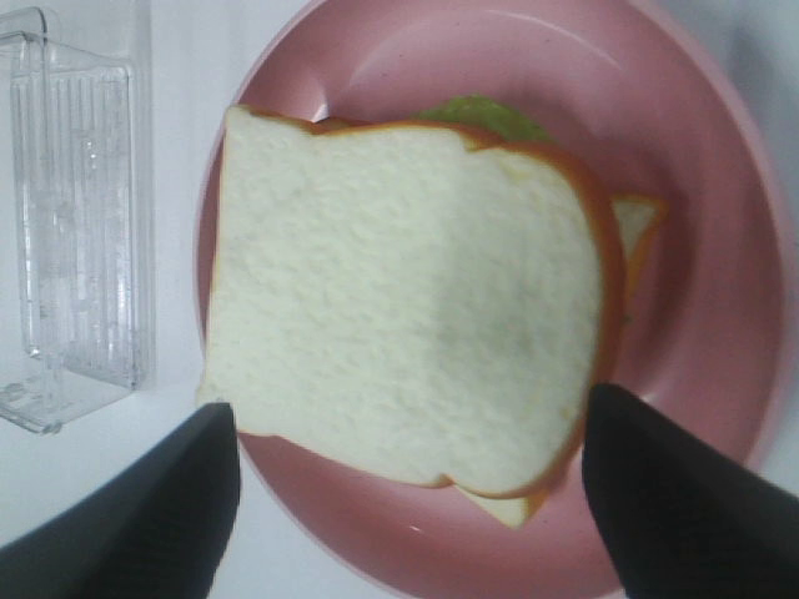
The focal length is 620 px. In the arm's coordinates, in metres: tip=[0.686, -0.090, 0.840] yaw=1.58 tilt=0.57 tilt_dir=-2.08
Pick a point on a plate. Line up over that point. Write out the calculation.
Plate: at (622, 87)
Spot straight below the gripper: (481, 385)
Gap right in the picture ≈ 0.025 m
Gap up in the picture ≈ 0.079 m
Picture right, in the arm's axes = (cos(yaw), sin(yaw)) = (cos(1.58), sin(1.58)) = (-0.009, 1.000)
Picture up, in the arm's axes = (-sin(yaw), cos(yaw)) = (-1.000, -0.009)
Move = gap right · picture right + gap up · picture up = 0.025 · (-0.009, 1.000) + 0.079 · (-1.000, -0.009) = (-0.079, 0.024) m
New position = tip + move = (0.686, -0.090) + (-0.079, 0.024) = (0.607, -0.066) m
Distance to move = √((-0.079)² + 0.024²) = 0.083 m
Lined up before moving (within 0.02 m)? 0.083 ≥ 0.02, so no
